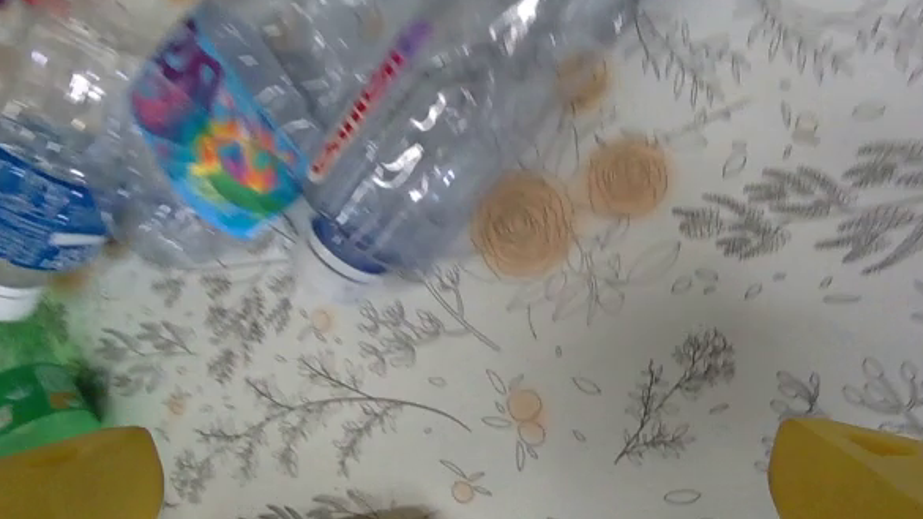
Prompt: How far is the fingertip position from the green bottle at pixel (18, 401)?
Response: 27.4 cm.

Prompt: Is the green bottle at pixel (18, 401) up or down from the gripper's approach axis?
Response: Down.

